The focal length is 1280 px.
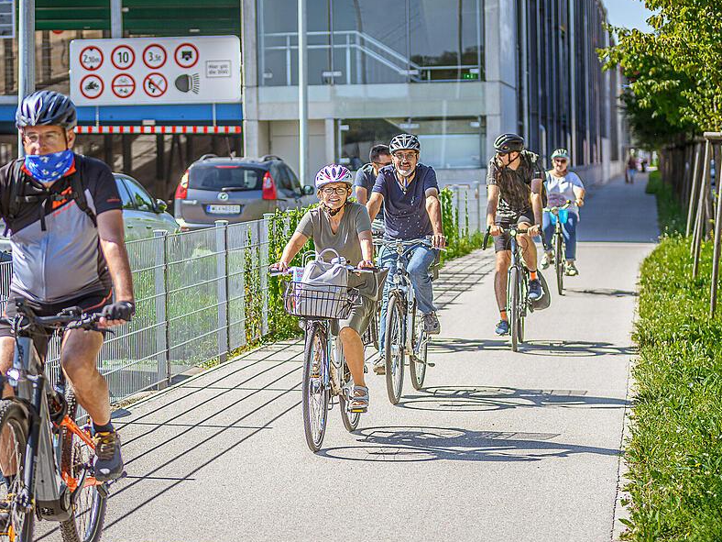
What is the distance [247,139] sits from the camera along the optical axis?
116ft

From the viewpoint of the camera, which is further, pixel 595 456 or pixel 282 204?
pixel 282 204

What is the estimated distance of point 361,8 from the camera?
113 ft

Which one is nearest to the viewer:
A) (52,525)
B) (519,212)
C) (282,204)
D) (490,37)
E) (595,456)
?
(52,525)

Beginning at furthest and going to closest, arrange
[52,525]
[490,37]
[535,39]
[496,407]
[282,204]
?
[535,39]
[490,37]
[282,204]
[496,407]
[52,525]

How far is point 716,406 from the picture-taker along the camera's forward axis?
7.30 m

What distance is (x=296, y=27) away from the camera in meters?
34.8

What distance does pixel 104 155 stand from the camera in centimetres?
3728

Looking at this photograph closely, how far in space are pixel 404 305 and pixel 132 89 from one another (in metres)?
18.5

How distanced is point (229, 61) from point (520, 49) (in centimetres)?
1535

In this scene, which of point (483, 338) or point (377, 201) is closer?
point (377, 201)

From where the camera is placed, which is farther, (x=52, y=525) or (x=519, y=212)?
(x=519, y=212)

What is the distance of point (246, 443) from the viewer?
7313 mm

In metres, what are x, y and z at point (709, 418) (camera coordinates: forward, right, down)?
(7.03, 1.90, 0.80)

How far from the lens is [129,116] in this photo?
34.8 m

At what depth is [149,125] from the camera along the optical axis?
1379 inches

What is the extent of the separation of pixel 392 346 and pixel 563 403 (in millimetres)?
1181

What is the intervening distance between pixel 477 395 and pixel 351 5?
26.9 m

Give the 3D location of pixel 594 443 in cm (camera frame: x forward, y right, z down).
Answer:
(721, 130, 96)

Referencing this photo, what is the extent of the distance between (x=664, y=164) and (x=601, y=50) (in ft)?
165

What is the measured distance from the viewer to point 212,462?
6840mm

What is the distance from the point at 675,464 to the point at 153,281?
4.11 m

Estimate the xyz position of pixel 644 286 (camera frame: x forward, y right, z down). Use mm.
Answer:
(15055, 3314, 182)
